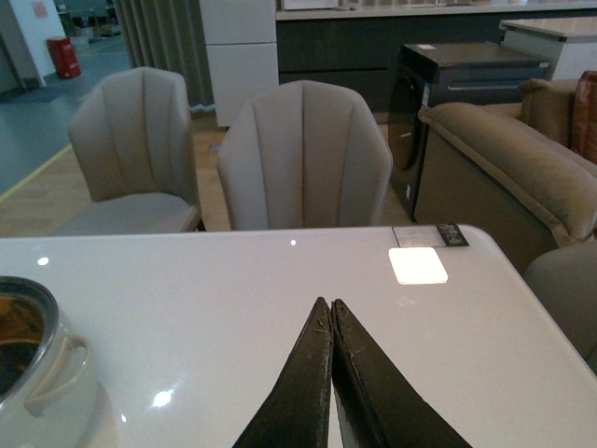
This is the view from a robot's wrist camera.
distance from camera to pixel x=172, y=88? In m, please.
approximately 1.232 m

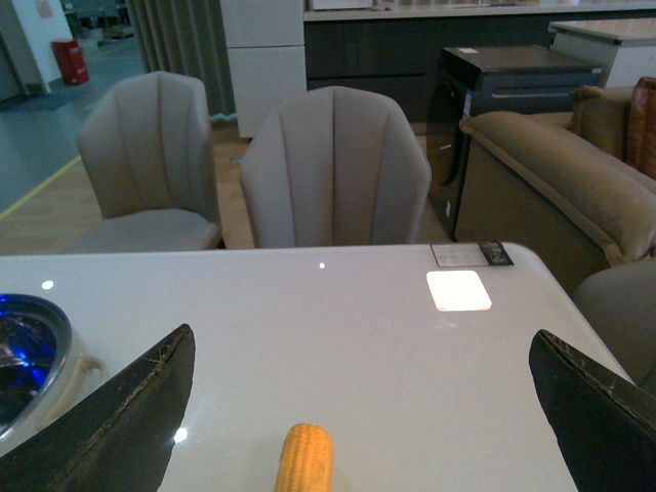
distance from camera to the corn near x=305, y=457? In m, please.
approximately 0.368 m

